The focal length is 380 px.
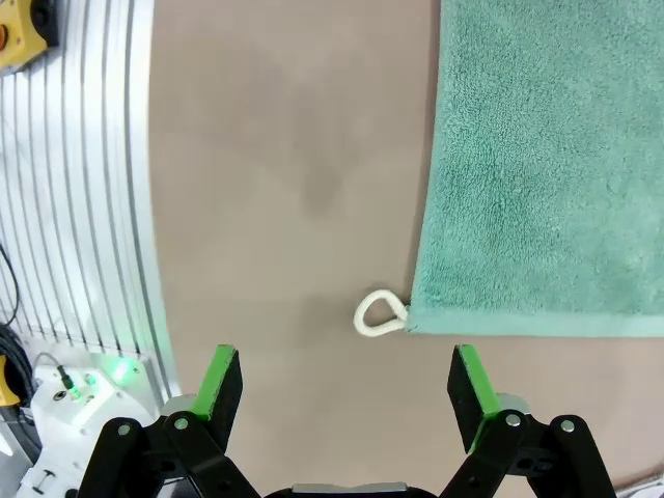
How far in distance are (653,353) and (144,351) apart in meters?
0.519

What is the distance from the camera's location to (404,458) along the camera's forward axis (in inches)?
10.04

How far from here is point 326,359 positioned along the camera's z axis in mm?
223

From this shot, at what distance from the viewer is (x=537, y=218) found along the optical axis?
0.603 feet

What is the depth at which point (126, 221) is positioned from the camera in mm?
346

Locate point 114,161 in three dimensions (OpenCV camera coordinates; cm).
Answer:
(-21.9, -9.6, 32.5)

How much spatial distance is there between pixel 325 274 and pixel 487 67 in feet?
0.448

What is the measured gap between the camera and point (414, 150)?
0.176 meters

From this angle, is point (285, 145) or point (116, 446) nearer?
point (116, 446)

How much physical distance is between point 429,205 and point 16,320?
1.932 feet

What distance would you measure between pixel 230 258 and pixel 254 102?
8.4 cm

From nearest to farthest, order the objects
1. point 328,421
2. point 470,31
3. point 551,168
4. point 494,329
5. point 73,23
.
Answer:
point 470,31
point 551,168
point 494,329
point 328,421
point 73,23

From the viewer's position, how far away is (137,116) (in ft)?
1.013

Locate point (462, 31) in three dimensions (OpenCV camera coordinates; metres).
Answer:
(0.062, -0.109, 0.152)

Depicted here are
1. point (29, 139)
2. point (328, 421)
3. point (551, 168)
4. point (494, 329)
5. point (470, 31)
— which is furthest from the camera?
point (29, 139)

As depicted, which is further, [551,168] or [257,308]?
[257,308]

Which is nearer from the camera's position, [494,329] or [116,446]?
[116,446]

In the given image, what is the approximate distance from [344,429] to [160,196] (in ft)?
0.631

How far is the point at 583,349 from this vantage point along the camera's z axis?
0.213 metres

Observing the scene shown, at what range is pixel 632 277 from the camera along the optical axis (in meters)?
0.191

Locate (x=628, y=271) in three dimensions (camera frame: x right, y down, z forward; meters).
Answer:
(0.190, 0.009, 0.190)

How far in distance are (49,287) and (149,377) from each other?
0.587 ft

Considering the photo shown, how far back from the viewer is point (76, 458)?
0.314 metres
